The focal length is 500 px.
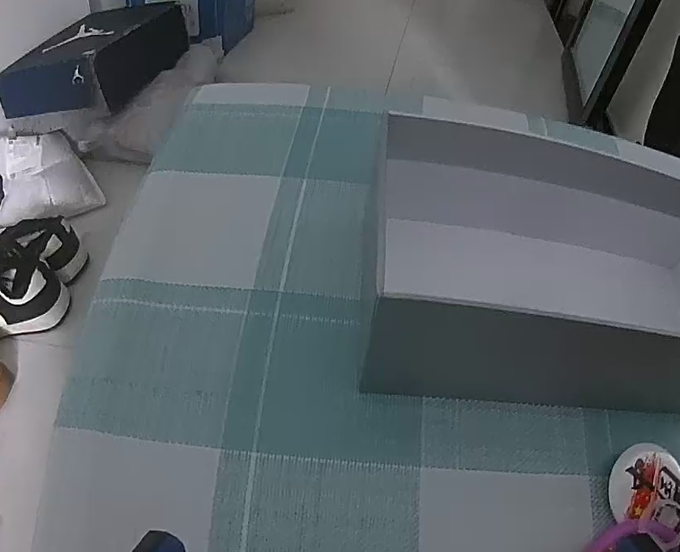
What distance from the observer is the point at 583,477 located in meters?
0.168

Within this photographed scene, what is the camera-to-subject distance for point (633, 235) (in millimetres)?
231

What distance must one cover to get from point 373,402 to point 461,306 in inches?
2.46

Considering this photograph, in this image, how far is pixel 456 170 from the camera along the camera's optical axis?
0.219 metres

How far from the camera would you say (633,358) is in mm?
154

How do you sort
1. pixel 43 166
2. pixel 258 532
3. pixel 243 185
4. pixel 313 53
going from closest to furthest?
pixel 258 532 < pixel 243 185 < pixel 43 166 < pixel 313 53

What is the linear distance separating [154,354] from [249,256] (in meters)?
0.061

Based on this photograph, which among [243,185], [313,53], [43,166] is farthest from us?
[313,53]

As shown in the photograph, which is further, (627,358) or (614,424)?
(614,424)

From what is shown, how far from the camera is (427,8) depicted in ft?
5.178

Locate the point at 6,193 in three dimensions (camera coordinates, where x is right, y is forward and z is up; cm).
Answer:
(-63.7, 80.2, 20.0)

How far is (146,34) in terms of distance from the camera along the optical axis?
84.6 centimetres

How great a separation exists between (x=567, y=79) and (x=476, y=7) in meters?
0.592

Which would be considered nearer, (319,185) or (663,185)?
(663,185)

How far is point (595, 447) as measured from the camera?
0.177m

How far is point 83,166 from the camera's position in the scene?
0.861m

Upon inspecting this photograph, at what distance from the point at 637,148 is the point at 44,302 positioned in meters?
0.742

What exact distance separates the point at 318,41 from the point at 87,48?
0.711 metres

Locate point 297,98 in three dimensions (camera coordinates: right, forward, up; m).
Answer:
(-0.029, 0.309, 0.116)

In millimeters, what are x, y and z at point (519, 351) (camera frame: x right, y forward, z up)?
(60, 159, -24)

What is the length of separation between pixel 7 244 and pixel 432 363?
777 millimetres

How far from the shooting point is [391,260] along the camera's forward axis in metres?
0.226

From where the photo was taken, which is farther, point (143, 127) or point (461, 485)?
point (143, 127)
